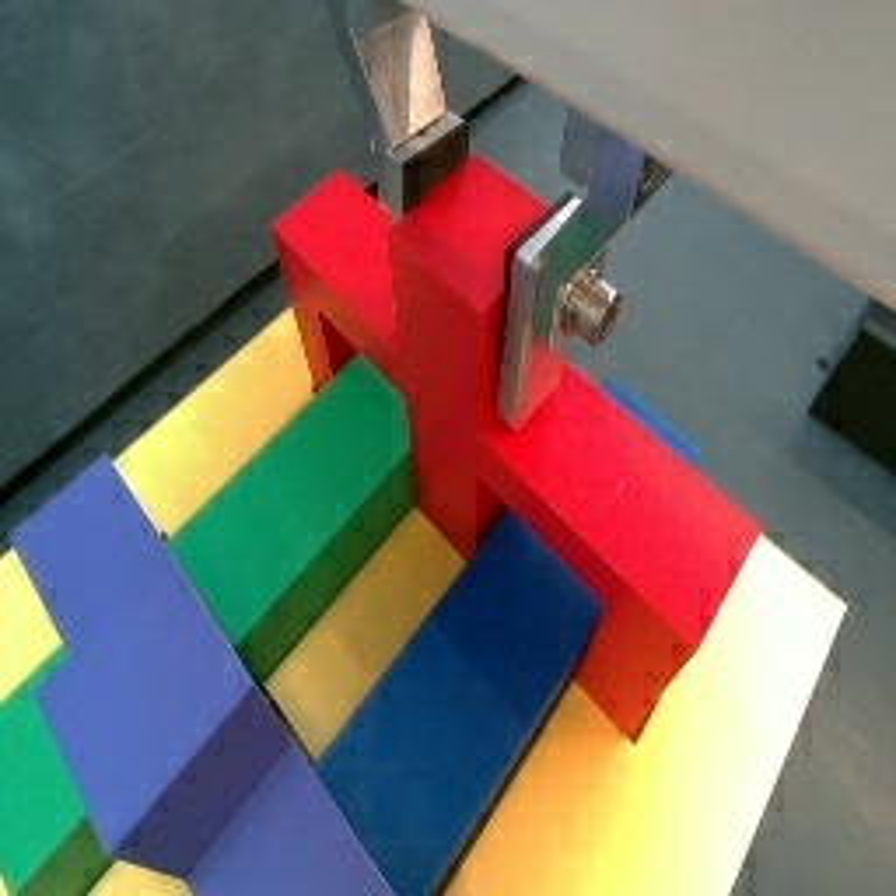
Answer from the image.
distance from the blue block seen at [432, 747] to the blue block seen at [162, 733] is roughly 2.8in
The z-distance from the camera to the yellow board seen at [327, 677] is 7.0in.
